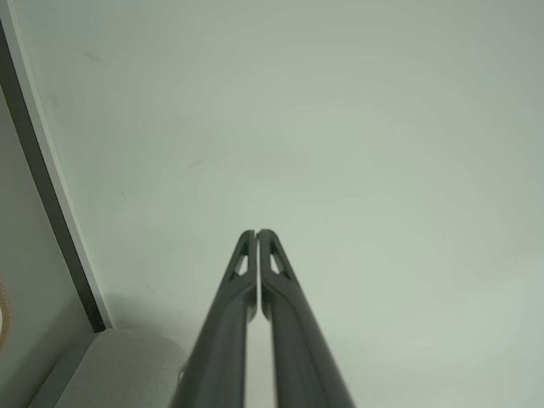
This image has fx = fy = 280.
From this vantage point, how far off is the spot at pixel (394, 225)?

approximately 67.6 cm

Give the depth of the spot at pixel (215, 252) relative to the camera.

approximately 68.6 cm

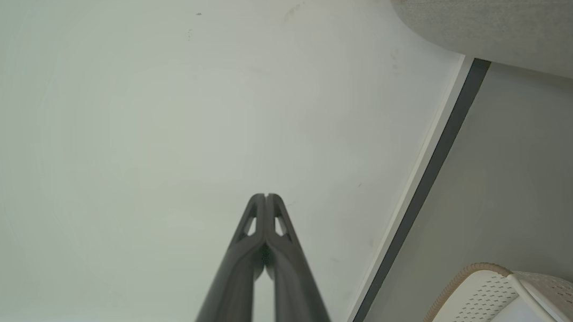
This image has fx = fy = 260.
From this vantage point, how far off is the spot at pixel (373, 130)?

approximately 61.8 cm

Give the depth of the spot at pixel (441, 90) relative to the camera.

approximately 59.5 cm

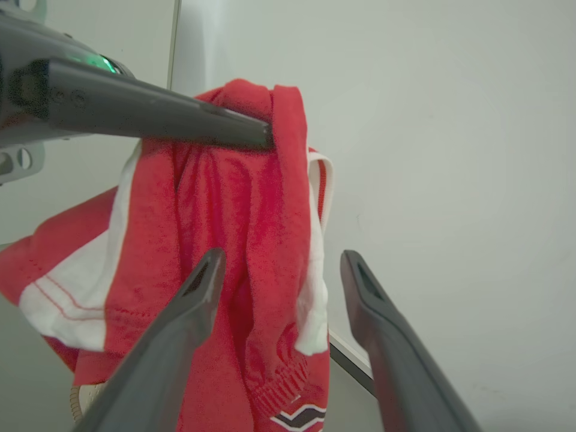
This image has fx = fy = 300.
From this vantage point, how far off is the spot at pixel (351, 210)?

approximately 66.3 cm

Give the depth of the spot at pixel (118, 128) relative to the camera.

approximately 10.7 cm

